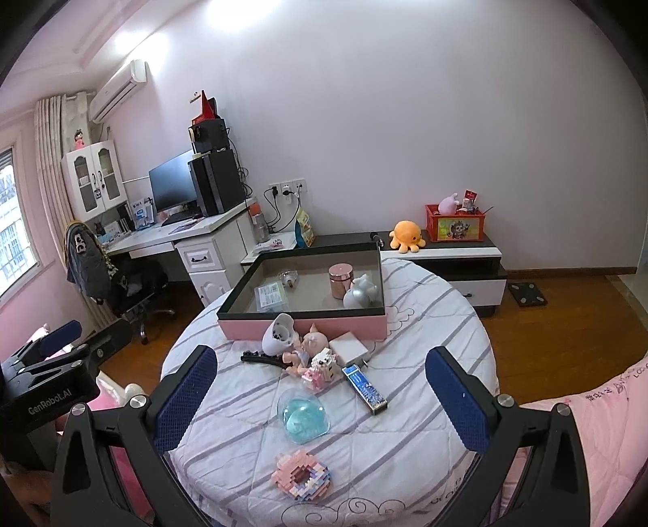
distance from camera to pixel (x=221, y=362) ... 37.7 centimetres
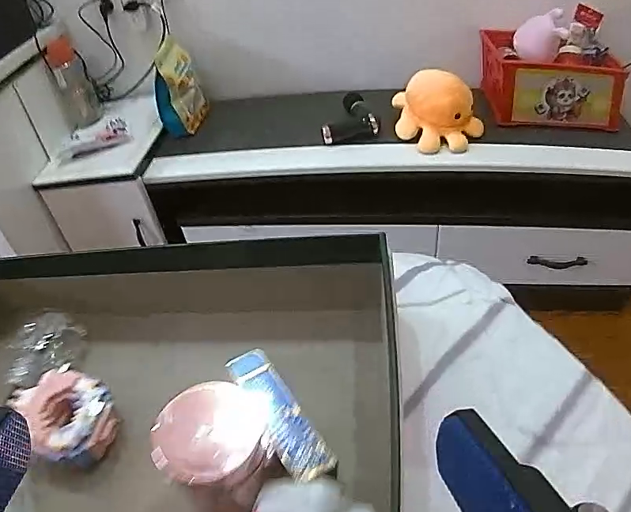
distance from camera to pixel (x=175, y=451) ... 17.4 centimetres
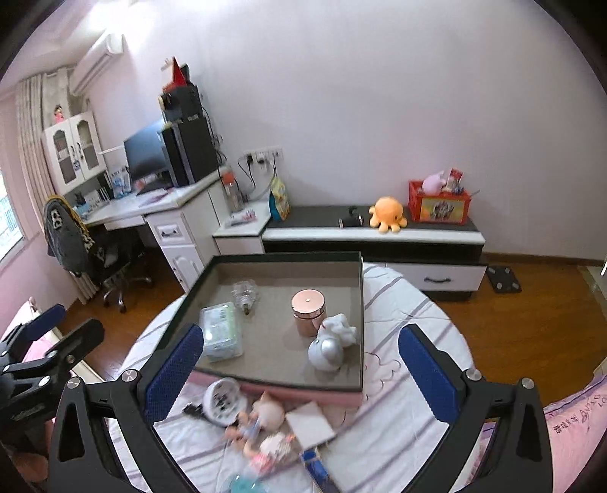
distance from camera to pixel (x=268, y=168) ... 134.5 centimetres
